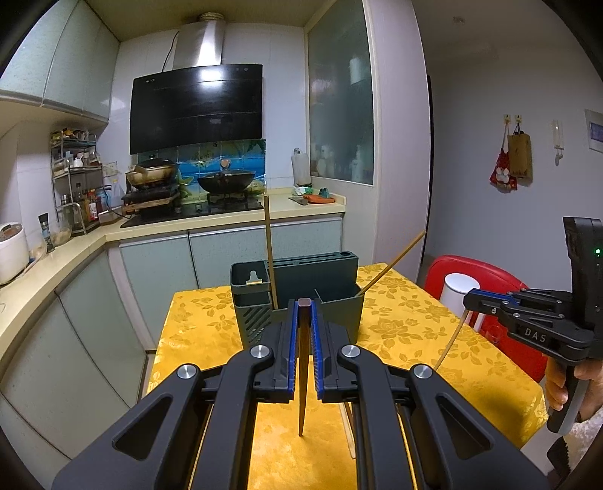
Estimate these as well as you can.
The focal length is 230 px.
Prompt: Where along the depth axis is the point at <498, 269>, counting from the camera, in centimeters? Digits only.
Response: 65.1

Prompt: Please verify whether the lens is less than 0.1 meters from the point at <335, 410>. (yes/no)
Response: No

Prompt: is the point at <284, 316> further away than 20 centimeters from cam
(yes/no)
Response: Yes

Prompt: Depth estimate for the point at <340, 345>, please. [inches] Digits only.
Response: 3.1

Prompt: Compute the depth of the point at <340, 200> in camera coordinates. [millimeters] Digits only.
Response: 1142

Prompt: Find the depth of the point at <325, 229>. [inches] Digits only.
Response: 45.3

